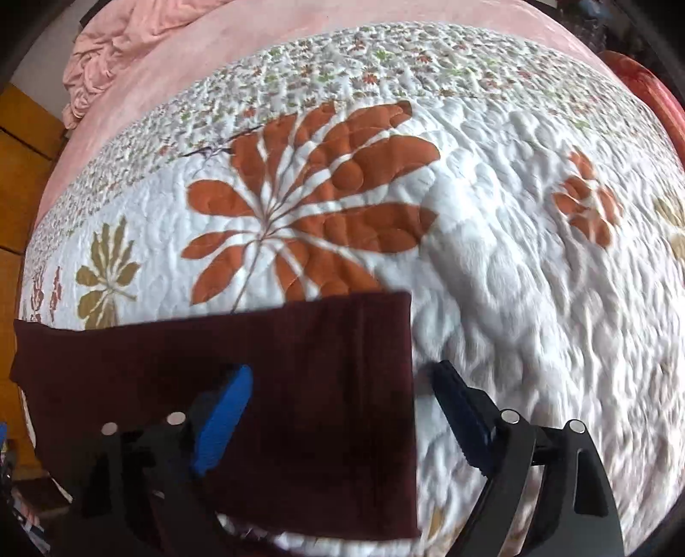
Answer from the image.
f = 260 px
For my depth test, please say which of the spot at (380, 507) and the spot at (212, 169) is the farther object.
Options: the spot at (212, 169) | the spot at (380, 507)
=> the spot at (212, 169)
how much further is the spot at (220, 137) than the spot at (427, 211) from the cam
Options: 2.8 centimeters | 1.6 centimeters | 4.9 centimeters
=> 4.9 centimeters
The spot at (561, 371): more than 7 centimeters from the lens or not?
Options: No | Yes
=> Yes
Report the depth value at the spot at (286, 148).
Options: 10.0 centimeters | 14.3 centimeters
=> 14.3 centimeters
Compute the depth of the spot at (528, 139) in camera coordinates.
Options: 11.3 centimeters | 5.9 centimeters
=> 11.3 centimeters
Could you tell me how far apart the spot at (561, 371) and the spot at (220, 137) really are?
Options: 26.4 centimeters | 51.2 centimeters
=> 26.4 centimeters
